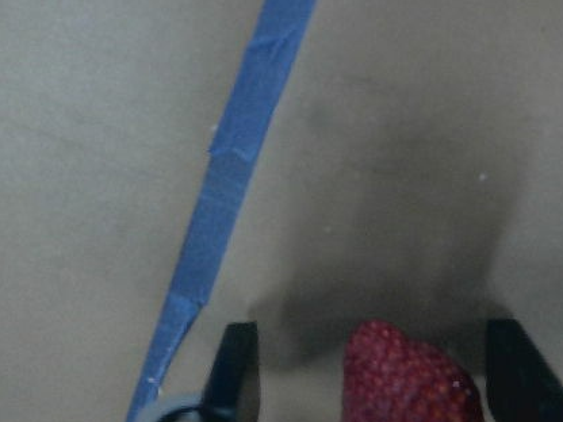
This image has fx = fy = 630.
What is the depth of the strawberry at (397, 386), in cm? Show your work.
Real size ≈ 2.8 cm
Edges: (344, 386), (475, 386)
Apparent size = 475 - 344 = 131 px
Depth = focal length * real size / apparent size = 630 * 2.8 / 131 = 13.5 cm
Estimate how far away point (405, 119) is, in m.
0.135
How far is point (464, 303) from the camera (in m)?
0.148
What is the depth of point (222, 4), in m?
0.130
